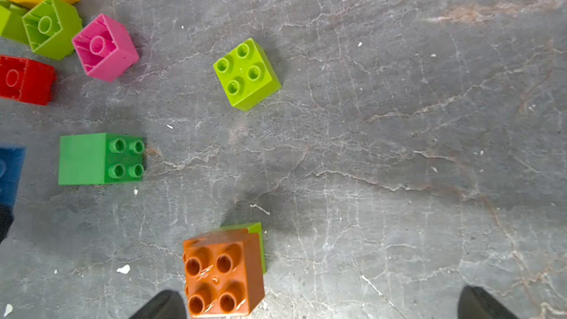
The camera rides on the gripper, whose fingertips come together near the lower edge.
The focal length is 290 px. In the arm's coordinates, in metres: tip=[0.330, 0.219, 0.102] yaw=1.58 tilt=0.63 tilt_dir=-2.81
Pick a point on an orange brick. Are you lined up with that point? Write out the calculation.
Orange brick: at (223, 279)
Spot straight below the gripper: (355, 243)
Error right in the image ≈ -0.056 m
Error up in the image ≈ -0.007 m
Image right, in the arm's axes = (cos(yaw), sin(yaw)) = (cos(1.58), sin(1.58)) = (-0.009, 1.000)
Image up, in the arm's axes = (-sin(yaw), cos(yaw)) = (-1.000, -0.009)
Move = error right × image right + error up × image up = -0.056 × (-0.009, 1.000) + (-0.007) × (-1.000, -0.009) = (0.008, -0.056) m
Goal = tip + move = (0.330, 0.219) + (0.008, -0.056) = (0.338, 0.163) m
Distance to move = √(0.008² + (-0.056)²) = 0.057 m
Lined up (within 0.02 m)? 0.057 ≥ 0.02, so no
